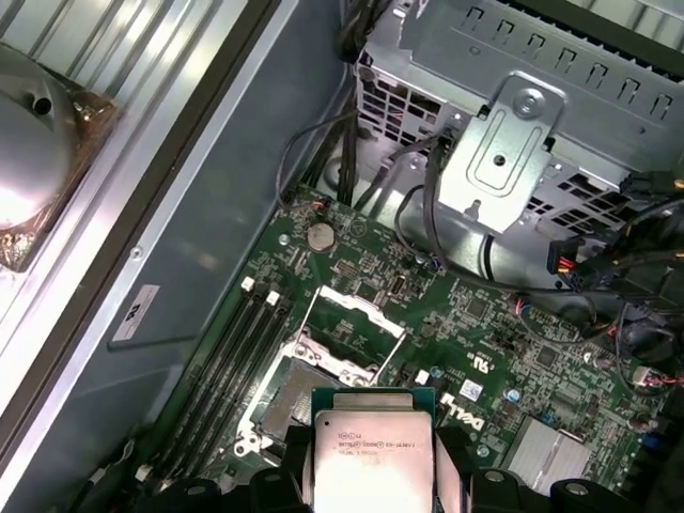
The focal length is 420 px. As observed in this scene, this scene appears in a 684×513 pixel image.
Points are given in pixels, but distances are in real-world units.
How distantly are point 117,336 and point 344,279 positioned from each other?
0.516ft

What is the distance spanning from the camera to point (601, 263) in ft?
0.71

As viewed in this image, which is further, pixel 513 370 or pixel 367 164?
pixel 367 164

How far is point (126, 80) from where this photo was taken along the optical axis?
0.36m

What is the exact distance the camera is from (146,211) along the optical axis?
16.6 cm

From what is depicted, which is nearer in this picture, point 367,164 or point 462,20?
point 462,20

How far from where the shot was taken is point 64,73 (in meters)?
0.36

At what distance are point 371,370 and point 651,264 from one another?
0.18 m

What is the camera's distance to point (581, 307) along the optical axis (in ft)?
1.02

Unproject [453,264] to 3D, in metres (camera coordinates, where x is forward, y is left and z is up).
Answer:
(0.299, -0.079, -0.002)

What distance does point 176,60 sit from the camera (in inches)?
14.01

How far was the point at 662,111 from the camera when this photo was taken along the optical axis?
228 mm

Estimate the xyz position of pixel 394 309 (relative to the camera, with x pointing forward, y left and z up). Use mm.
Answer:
(305, -38, -34)

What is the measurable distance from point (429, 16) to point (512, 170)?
4.01 inches

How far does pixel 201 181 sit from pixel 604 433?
0.30m

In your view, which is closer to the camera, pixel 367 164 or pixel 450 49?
pixel 450 49

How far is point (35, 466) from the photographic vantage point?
0.19 meters
